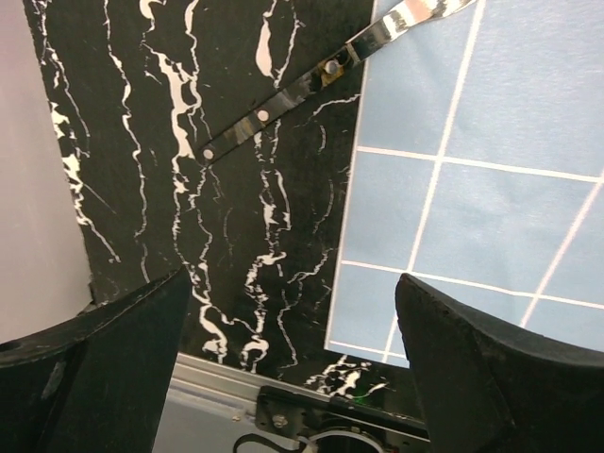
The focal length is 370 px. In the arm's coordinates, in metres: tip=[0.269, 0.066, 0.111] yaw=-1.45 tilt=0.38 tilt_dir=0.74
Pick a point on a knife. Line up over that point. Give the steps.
Knife: pixel (410, 13)
Where the gripper would land: (328, 178)
Offset right in the picture ≈ 0.035 m
Offset up in the picture ≈ 0.089 m
Picture right, in the arm's axes = (cos(yaw), sin(yaw)) = (cos(-1.45), sin(-1.45)) = (0.121, -0.993)
Picture up, in the arm's axes = (-sin(yaw), cos(yaw)) = (0.993, 0.121)
Move = offset right × picture right + offset up × picture up = 0.035 × (0.121, -0.993) + 0.089 × (0.993, 0.121) = (0.093, -0.024) m
Target = tip + move = (0.269, 0.066) + (0.093, -0.024) = (0.362, 0.042) m
Length of the move = √(0.093² + (-0.024)²) = 0.096 m
Lined up before the move (within 0.02 m)? 0.096 ≥ 0.02, so no
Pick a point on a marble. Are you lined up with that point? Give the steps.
Marble: pixel (147, 77)
Where the gripper would land: (328, 178)
Offset right in the picture ≈ -0.111 m
Offset up in the picture ≈ 0.054 m
Picture right, in the arm's axes = (cos(yaw), sin(yaw)) = (cos(-1.45), sin(-1.45)) = (0.121, -0.993)
Picture up, in the arm's axes = (-sin(yaw), cos(yaw)) = (0.993, 0.121)
Move = offset right × picture right + offset up × picture up = -0.111 × (0.121, -0.993) + 0.054 × (0.993, 0.121) = (0.040, 0.117) m
Target = tip + move = (0.269, 0.066) + (0.040, 0.117) = (0.309, 0.183) m
Length of the move = √(0.040² + 0.117²) = 0.124 m
Lined up (within 0.02 m)? 0.124 ≥ 0.02, so no
